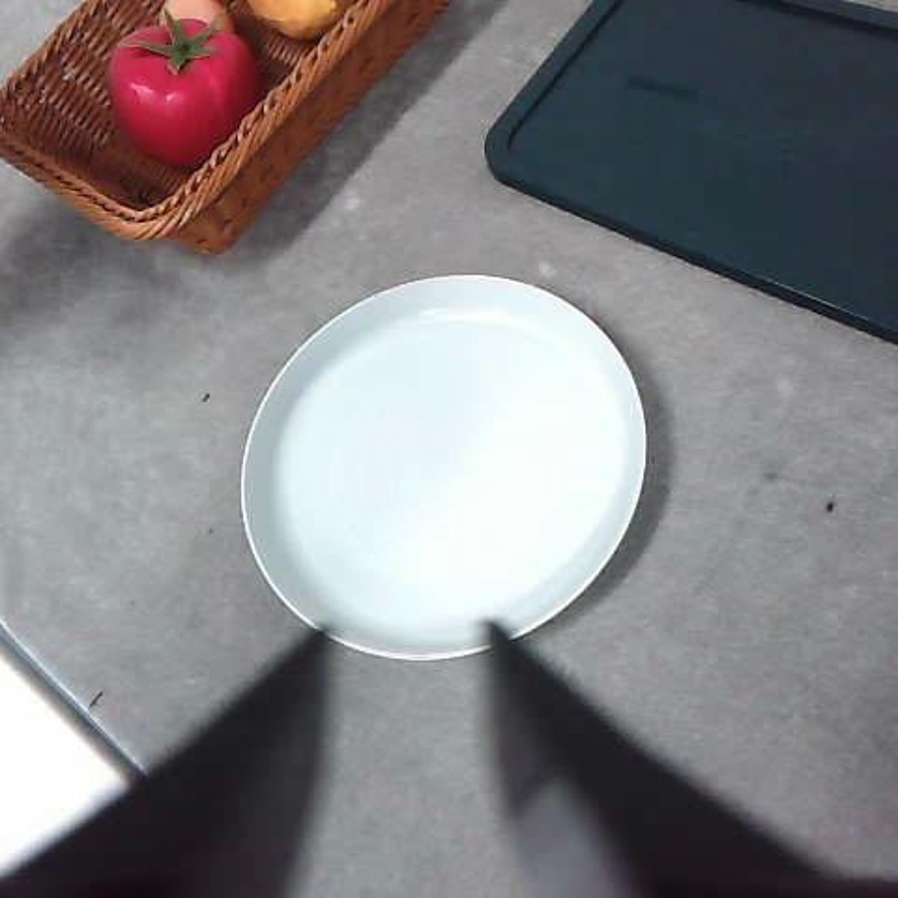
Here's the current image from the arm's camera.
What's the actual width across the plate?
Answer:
18.4 cm.
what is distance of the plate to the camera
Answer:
38.8 cm.
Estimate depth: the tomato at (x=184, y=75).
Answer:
45.7 cm.
